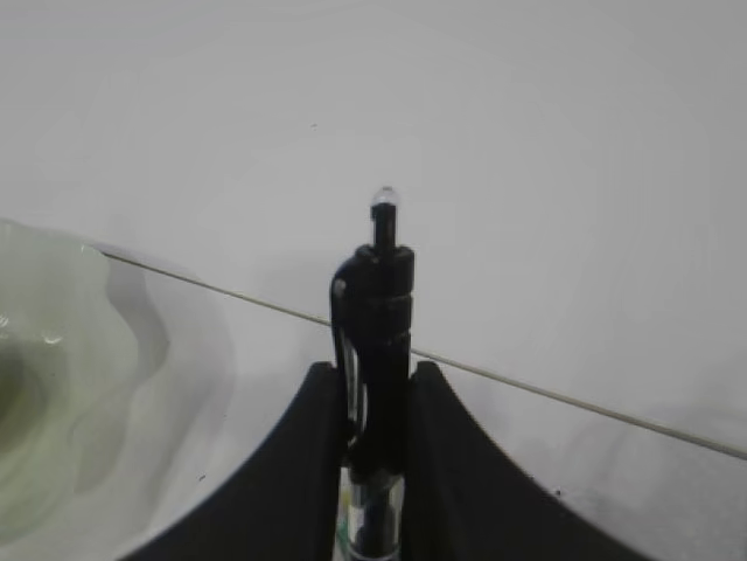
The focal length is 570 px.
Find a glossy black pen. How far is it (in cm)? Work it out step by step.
Location: (374, 340)
Edge pixels: (338, 372), (408, 375)
Span in the image = √((408 − 338)² + (375 − 372)²) = 70 px
Physical span ≈ 1.3 cm
Depth = focal length × physical span / span in the image = 570 × 1.3 / 70 = 10.6 cm
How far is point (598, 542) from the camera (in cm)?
6.2
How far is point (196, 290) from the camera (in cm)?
38.1
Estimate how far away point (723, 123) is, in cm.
46.6
